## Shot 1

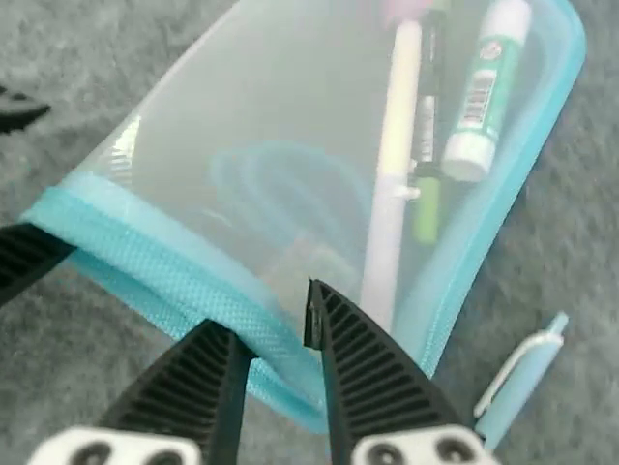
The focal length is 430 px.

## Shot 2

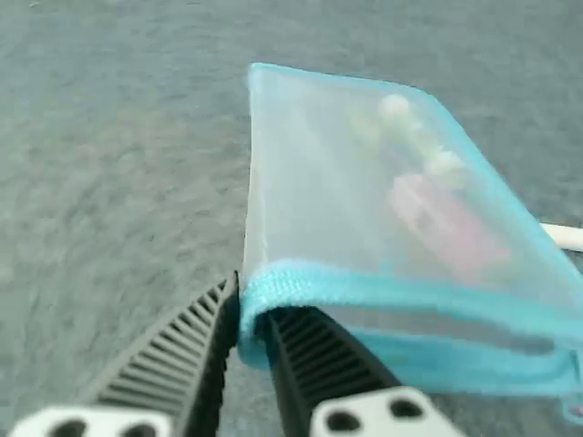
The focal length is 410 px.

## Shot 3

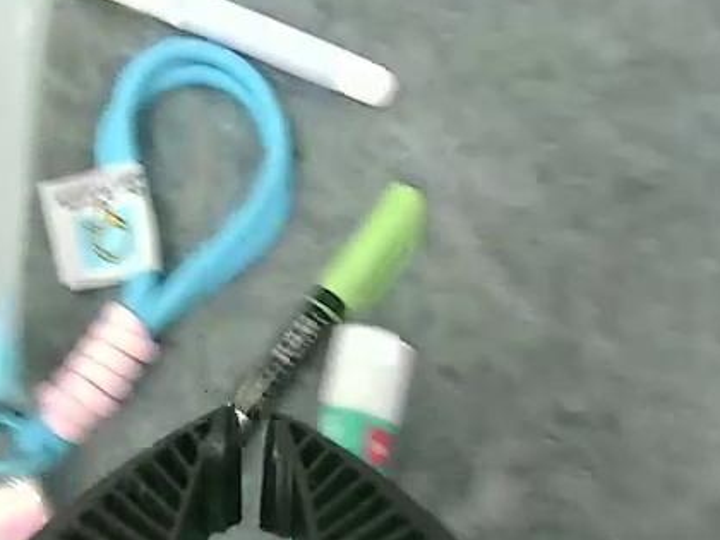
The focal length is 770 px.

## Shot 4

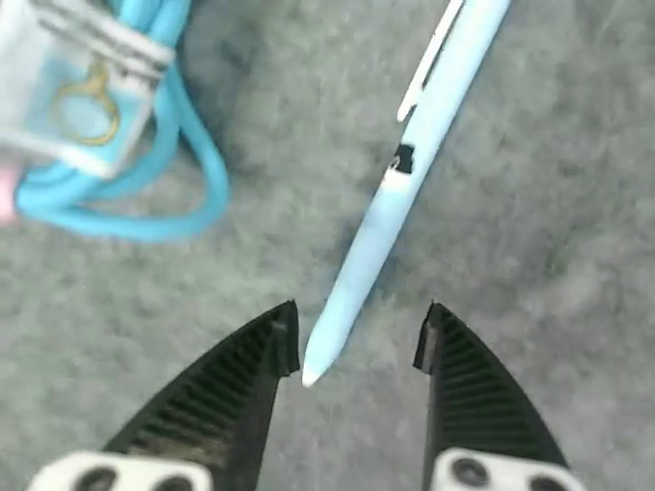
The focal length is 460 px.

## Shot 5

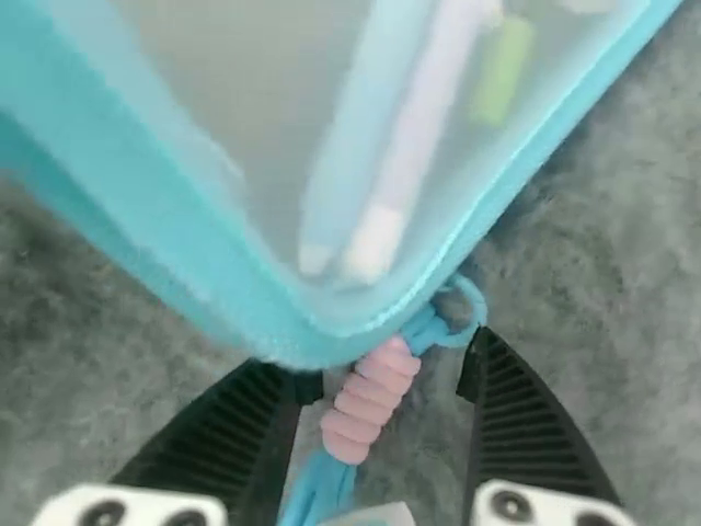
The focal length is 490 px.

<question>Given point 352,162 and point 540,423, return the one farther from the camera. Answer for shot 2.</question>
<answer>point 352,162</answer>
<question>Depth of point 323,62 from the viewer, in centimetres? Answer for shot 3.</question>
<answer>23.6 cm</answer>
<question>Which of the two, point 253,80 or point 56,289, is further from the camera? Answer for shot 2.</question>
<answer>point 253,80</answer>
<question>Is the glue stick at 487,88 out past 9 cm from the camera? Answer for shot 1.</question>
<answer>yes</answer>
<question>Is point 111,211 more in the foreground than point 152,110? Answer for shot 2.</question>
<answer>yes</answer>
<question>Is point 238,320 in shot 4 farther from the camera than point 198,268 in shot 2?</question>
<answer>no</answer>
